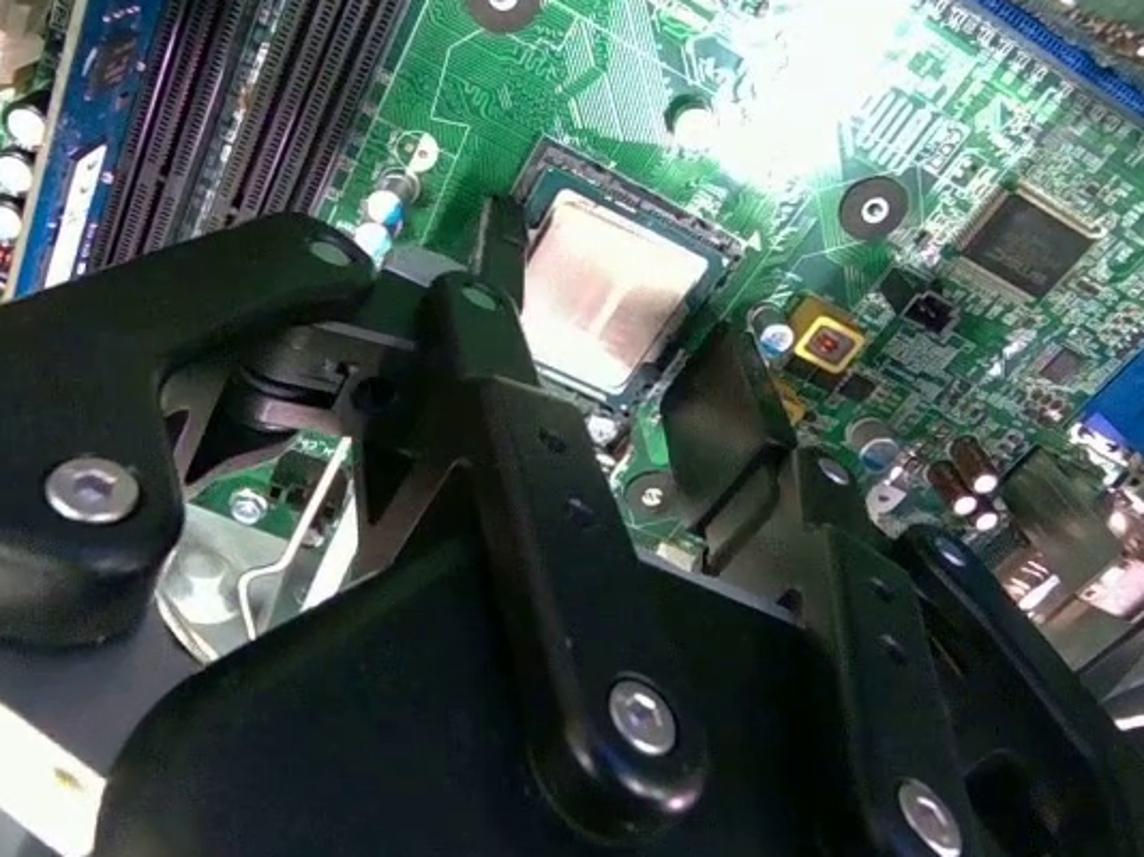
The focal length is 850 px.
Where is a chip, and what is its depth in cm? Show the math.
Pixel: (1022, 243)
Edges: (1001, 282), (1049, 211)
Apparent size = √((1049 − 1001)² + (282 − 211)²) = 86 px
Actual size ≈ 1.5 cm
Distance = focal length × actual size / apparent size = 850 × 1.5 / 86 = 14.8 cm
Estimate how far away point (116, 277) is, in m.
0.087
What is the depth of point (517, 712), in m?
0.068
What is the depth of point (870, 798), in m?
0.068
